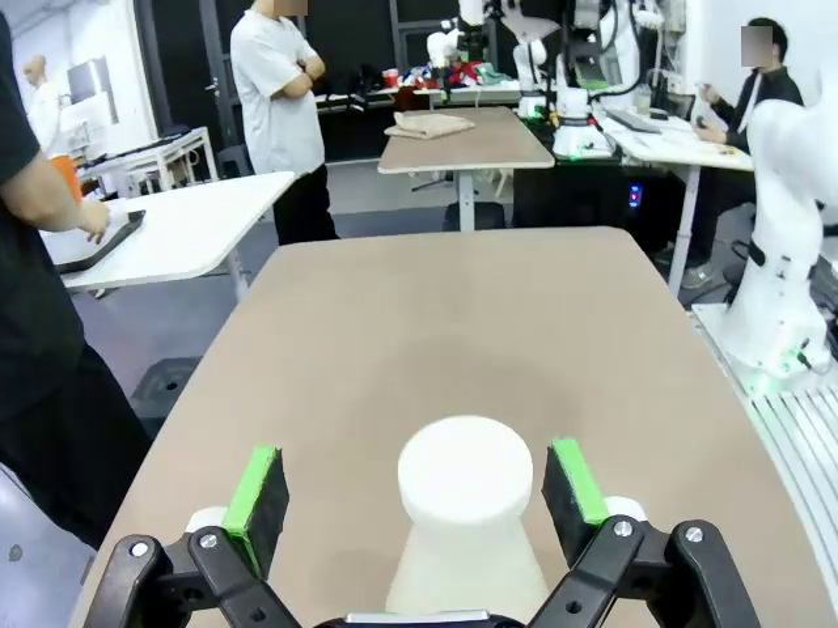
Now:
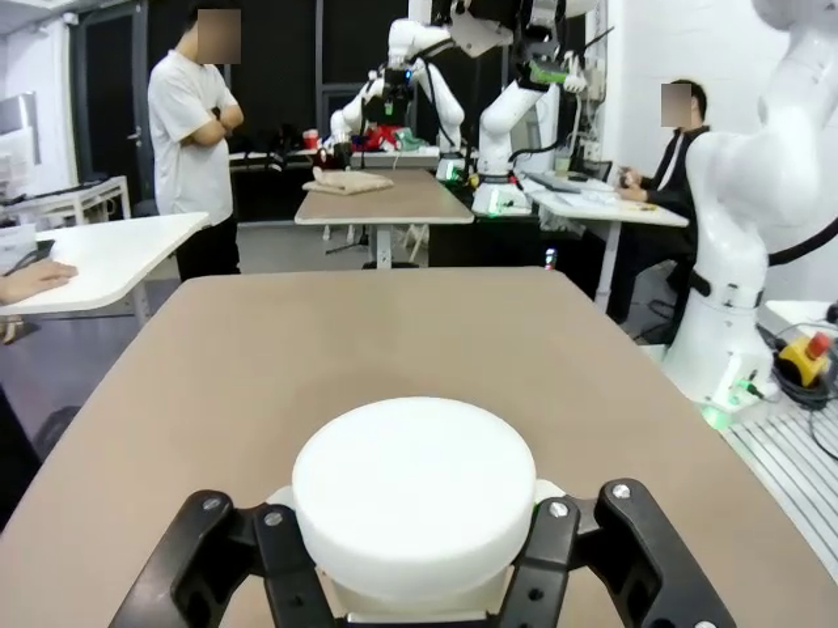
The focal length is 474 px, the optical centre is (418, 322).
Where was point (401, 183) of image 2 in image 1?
[482, 124]
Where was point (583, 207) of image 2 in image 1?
[661, 150]
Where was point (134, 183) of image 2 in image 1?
[215, 132]
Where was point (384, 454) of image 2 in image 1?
[411, 465]
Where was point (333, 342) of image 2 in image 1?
[411, 309]
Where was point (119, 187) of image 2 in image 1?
[201, 138]
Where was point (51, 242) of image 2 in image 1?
[142, 213]
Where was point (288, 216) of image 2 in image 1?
[373, 154]
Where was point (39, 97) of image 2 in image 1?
[109, 59]
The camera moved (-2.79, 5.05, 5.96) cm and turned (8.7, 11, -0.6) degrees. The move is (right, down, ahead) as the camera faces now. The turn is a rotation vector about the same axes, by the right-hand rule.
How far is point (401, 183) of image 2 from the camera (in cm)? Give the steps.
Match in image 1: (482, 124)
Lens distortion: too large to triangulate
Estimated depth ~ 204.8 cm
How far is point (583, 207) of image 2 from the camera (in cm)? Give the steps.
Match in image 1: (661, 150)
Lens distortion: too large to triangulate
Estimated depth ~ 166.3 cm
